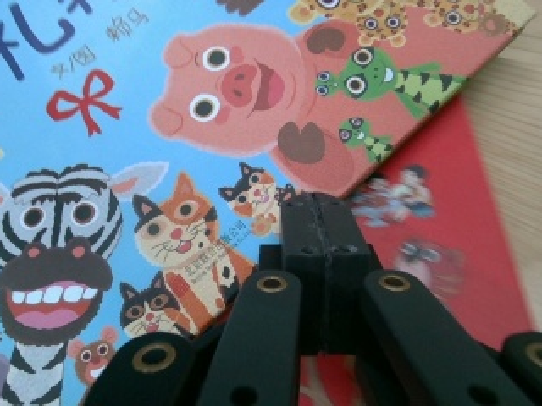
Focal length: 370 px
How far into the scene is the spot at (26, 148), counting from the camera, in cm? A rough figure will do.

Its depth is about 12cm.

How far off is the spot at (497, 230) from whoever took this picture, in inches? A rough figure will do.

I'd say 4in.

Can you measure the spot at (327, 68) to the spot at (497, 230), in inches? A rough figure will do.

Approximately 3in.

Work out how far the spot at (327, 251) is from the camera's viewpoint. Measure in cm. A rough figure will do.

It's about 7cm away.

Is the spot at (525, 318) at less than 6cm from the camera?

no

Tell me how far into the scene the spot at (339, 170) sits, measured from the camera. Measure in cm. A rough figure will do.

That's 10cm.

